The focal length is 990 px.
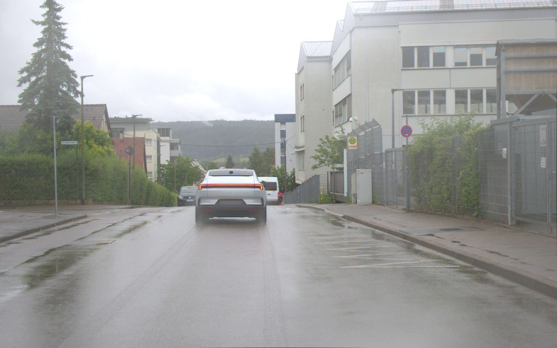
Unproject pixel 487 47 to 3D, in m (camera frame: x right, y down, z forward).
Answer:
(15.17, -8.82, 71.51)

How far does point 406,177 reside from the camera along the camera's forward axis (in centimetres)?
3626

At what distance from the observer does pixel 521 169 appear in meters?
21.1

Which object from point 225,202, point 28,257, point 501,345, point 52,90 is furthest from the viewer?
point 52,90

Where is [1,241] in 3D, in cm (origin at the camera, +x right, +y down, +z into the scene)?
(-573, 147, 2071)

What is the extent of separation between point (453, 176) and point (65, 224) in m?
10.9

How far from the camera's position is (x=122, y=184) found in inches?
2218

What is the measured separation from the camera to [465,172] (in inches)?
1027

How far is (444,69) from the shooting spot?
72.1 meters

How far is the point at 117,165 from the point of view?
54372mm

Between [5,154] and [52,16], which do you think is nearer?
[5,154]

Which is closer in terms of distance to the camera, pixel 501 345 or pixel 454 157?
pixel 501 345

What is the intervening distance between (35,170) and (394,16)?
35211mm

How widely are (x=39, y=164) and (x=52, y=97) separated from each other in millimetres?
5063

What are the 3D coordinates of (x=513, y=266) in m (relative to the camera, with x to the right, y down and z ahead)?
(3.37, 1.35, 14.17)

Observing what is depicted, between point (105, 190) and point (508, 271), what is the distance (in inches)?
1510

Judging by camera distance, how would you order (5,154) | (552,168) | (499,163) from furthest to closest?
(5,154) > (499,163) > (552,168)

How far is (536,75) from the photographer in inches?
1137

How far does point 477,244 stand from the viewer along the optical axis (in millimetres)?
18306

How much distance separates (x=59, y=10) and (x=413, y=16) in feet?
99.6

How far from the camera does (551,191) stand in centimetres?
1901

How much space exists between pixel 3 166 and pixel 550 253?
33814 mm
